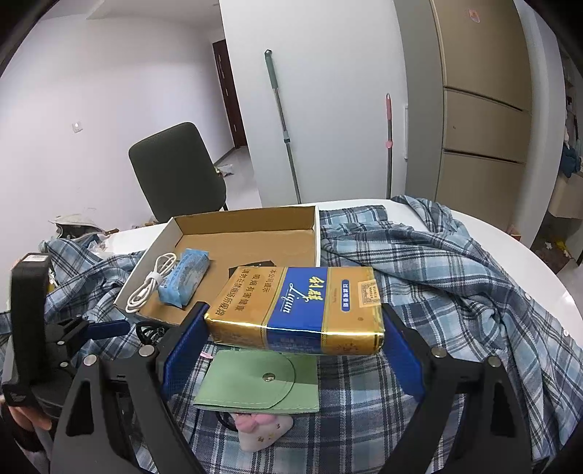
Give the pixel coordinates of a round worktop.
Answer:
(510, 255)

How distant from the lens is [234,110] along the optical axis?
3369 mm

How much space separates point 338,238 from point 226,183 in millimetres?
2564

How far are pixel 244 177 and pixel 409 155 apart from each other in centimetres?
206.5

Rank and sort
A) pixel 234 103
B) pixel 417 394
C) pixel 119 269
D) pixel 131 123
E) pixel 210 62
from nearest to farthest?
pixel 417 394, pixel 119 269, pixel 131 123, pixel 210 62, pixel 234 103

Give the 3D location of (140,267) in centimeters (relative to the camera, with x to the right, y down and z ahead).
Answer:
(-21.0, 3.3, 26.2)

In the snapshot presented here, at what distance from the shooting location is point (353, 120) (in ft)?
3.506

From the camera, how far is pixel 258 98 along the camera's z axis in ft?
3.475

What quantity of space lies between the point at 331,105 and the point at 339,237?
1.055 metres

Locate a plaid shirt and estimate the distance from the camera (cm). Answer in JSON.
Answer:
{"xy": [437, 276], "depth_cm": 19.2}

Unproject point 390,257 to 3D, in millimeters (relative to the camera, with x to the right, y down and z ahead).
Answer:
(114, 16, 238)

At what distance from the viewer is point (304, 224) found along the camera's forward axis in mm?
316

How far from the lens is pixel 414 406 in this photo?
0.124 m

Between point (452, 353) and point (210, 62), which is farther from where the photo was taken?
point (210, 62)

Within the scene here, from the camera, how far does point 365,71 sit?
0.873 m

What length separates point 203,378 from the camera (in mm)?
157

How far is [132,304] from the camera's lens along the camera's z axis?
20.2 centimetres

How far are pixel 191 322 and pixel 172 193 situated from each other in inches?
41.54

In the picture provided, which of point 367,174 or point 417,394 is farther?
point 367,174
